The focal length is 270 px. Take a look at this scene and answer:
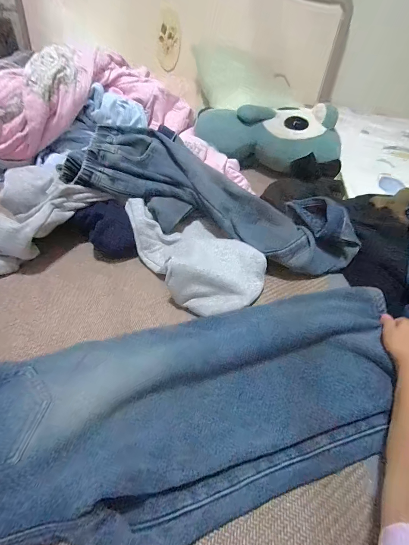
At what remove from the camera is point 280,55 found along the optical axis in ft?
5.310

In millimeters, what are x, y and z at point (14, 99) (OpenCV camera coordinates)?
(-477, -433, 677)

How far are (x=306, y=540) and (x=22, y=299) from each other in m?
0.515

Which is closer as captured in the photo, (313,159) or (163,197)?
(163,197)

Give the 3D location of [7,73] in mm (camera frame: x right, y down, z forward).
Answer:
(-503, -508, 691)

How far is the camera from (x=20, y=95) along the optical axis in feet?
2.206

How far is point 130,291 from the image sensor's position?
49.5cm

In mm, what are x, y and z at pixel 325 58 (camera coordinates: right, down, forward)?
(691, -1220, 1522)

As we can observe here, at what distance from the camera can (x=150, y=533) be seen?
0.259 m

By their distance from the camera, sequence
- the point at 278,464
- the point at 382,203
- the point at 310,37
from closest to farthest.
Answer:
the point at 278,464
the point at 382,203
the point at 310,37

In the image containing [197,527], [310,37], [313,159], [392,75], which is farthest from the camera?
[392,75]

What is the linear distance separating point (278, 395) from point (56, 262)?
472 mm

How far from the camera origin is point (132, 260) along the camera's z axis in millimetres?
557

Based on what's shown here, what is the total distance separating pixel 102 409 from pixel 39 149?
71.8cm

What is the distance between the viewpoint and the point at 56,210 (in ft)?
1.716

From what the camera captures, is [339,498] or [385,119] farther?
[385,119]

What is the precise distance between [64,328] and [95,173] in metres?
0.303

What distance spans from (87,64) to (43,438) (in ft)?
2.817

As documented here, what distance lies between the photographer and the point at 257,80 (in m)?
1.699

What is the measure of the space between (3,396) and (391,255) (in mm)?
673

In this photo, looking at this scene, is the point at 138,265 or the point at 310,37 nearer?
the point at 138,265

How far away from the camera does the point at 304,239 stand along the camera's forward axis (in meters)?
0.535

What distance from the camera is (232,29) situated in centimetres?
163.5
